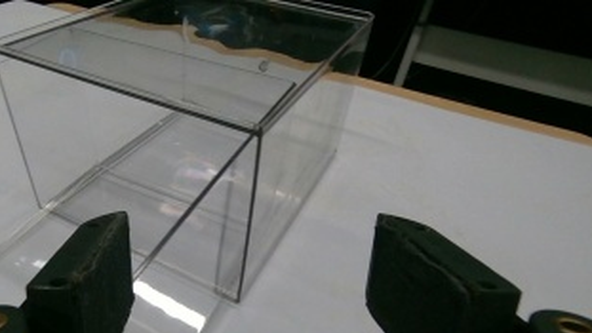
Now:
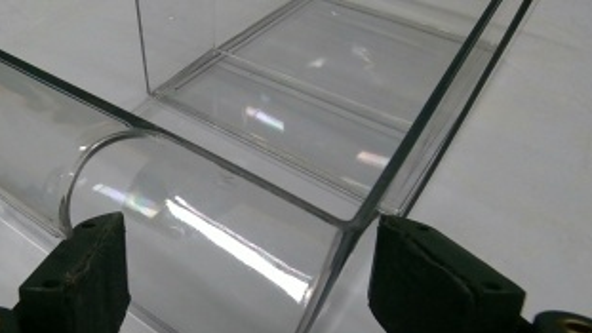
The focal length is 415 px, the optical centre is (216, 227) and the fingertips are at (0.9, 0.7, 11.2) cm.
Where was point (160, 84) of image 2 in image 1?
[50, 198]
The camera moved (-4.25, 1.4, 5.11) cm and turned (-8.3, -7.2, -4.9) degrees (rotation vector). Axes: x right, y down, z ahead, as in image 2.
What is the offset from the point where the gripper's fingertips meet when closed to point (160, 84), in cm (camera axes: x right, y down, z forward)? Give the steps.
Match in image 1: (50, 198)
Lens distortion: small
Corrected for the turn = (50, 198) rotated by (8.3, 7.2, 4.9) degrees = (110, 127)
Shift in x = 110 − 160 = -50 px
Pixels from centre = 110 − 216 = -106 px
Depth = (focal length × move right − pixels from centre × move ahead) / shift = (415 × (-4.25) − (-106) × 5.11) / (-50) = (-1763.75 − (-541.66)) / (-50) = -1222.09 / (-50) = 24.4 cm
Right of the camera = (x − centre x) × depth / focal length = (160 − 216) × 24.4 / 415 = -3.3 cm
Down from the camera = (y − centre y) × depth / focal length = (84 − 227) × 24.4 / 415 = -8.4 cm
Offset = (right, down, depth) − fingertips = (-3.3, -8.4, 24.4) − (0.9, 0.7, 11.2) = (-4.2, -9.1, 13.2) cm
Between the fingers? no
